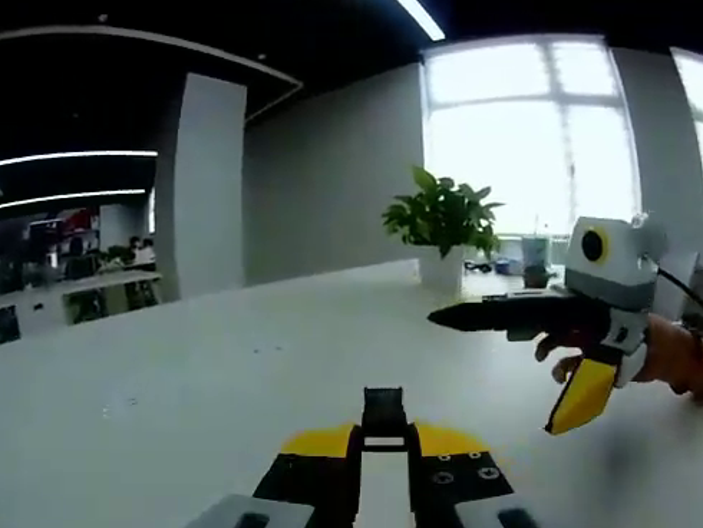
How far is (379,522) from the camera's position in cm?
12.0

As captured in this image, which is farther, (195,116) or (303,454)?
(195,116)

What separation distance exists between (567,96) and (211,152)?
110.11 inches

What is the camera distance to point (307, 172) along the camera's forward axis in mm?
2899

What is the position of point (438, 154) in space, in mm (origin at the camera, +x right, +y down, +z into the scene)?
(672, -878, 2226)

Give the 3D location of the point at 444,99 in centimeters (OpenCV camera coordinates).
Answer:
(72.5, -135.6, 213.8)

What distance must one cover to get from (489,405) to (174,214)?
2.329 metres

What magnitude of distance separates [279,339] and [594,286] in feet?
1.326

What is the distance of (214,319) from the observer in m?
0.557

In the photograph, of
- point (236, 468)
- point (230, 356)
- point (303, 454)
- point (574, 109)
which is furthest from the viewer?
point (574, 109)

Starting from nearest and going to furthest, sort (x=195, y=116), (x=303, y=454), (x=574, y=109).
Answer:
1. (x=303, y=454)
2. (x=574, y=109)
3. (x=195, y=116)

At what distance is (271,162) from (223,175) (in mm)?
1002

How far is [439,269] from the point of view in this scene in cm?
80.3

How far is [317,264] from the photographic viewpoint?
9.506 ft

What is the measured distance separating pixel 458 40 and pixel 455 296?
2.329 meters

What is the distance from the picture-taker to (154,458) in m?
0.159

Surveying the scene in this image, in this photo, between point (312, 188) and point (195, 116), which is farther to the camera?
point (312, 188)

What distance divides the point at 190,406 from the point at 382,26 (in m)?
2.684

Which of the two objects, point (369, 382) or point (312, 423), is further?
point (369, 382)

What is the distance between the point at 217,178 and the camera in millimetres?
2271

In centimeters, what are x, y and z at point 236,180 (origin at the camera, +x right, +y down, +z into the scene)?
(-99.5, -72.4, 240.8)

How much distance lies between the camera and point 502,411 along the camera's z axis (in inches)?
8.55

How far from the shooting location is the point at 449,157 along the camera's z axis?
2170mm
